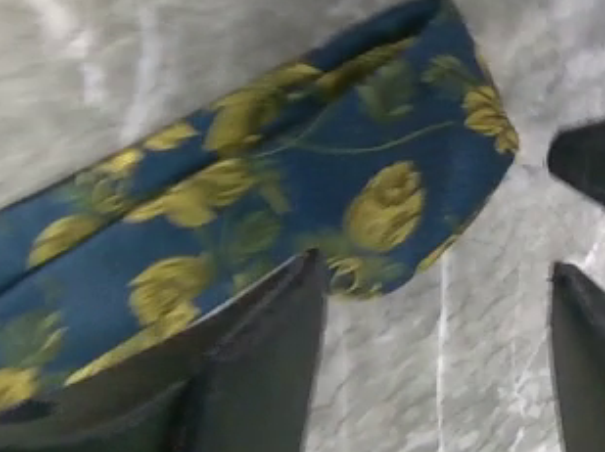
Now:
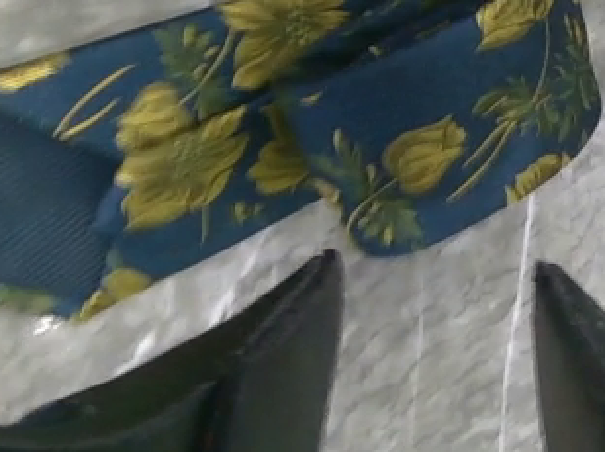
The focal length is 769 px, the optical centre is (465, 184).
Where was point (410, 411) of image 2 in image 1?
[341, 432]
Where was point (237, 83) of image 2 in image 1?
moved
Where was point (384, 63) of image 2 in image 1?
moved
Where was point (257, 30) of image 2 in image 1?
moved
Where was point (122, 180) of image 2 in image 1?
moved
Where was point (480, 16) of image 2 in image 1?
moved
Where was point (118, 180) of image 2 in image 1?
moved
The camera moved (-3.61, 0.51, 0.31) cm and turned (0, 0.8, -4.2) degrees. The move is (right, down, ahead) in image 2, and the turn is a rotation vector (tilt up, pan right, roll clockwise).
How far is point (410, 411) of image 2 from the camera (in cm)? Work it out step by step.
In image 1: (341, 432)
Lens distortion: small
Without the rotation = (341, 432) rotated by (0, -0.8, 4.2) degrees = (312, 422)
Parallax in x = 312 - 410 = -98 px
Pixels from centre = 312 - 465 = -153 px
Depth = (focal length * move right - pixels from centre * move ahead) / parallax = (769 * (-3.61) - (-153) * 0.31) / (-98) = (-2776.09 - (-47.43)) / (-98) = -2728.66 / (-98) = 27.8 cm
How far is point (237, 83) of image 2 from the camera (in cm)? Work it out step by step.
In image 1: it moved, so can't triangulate
Depth by eye ~ 21.2 cm
